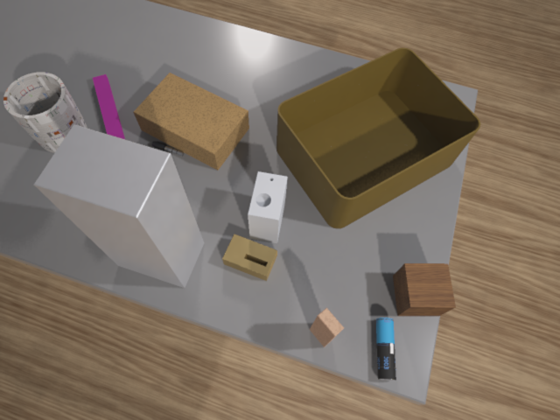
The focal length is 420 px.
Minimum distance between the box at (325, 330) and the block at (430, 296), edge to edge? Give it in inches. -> 3.6in.
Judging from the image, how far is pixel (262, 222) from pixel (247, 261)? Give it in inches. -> 2.2in.
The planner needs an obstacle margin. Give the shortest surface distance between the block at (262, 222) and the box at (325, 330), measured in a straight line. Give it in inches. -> 4.6in.
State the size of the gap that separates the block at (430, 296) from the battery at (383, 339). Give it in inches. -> 0.5in.
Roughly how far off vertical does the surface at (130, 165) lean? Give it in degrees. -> 90°.
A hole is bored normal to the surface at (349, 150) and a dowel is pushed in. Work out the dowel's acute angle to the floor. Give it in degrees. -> 90°.
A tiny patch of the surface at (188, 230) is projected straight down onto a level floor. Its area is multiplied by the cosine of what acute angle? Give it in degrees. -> 90°.
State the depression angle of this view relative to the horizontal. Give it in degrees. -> 65°.
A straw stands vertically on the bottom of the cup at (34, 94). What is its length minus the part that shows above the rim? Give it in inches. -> 3.2in.
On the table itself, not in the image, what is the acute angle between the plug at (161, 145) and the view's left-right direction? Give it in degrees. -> 21°.
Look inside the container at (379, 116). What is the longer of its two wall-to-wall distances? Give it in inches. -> 8.8in.
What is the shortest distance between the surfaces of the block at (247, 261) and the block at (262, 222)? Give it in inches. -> 0.4in.
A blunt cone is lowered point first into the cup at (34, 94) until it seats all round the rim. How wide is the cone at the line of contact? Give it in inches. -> 2.7in.
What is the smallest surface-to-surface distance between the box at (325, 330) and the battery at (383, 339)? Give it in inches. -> 2.1in.
